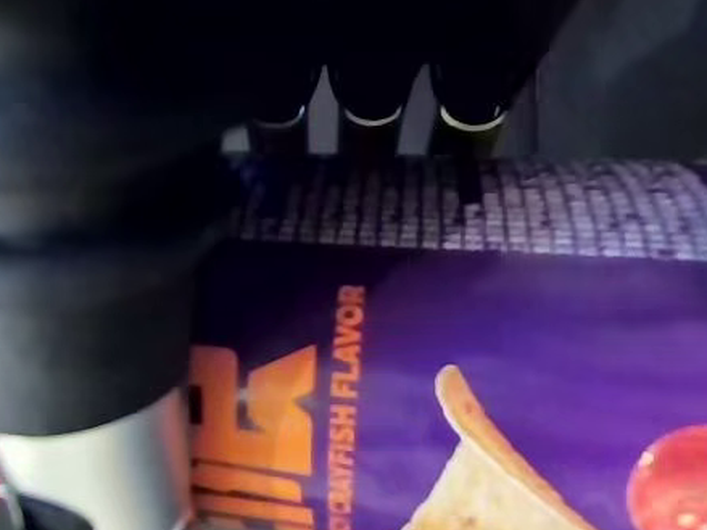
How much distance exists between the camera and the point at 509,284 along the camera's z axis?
76mm

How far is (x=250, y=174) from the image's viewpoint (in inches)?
3.44

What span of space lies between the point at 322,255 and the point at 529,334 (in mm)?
32

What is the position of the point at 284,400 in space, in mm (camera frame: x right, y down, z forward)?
(-11, 21, 73)

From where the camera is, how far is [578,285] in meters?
0.076

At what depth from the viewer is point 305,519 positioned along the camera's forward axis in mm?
77

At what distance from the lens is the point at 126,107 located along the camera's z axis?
0.046 metres

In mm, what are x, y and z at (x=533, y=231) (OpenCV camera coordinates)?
(27, -5, 81)

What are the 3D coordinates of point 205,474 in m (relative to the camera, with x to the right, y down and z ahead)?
(-0.024, 0.034, 0.075)

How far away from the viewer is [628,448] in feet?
0.242

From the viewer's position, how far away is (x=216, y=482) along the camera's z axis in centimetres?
7.5

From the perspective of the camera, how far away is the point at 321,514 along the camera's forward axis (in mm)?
76

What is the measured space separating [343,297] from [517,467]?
0.036 m

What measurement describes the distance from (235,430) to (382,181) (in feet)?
0.161

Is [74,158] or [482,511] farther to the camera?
[482,511]

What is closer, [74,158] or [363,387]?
[74,158]

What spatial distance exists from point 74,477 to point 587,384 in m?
0.071

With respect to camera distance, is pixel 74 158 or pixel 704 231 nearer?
pixel 74 158

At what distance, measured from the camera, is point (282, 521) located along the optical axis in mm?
77

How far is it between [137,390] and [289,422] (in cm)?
2.5

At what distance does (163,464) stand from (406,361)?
0.038 m
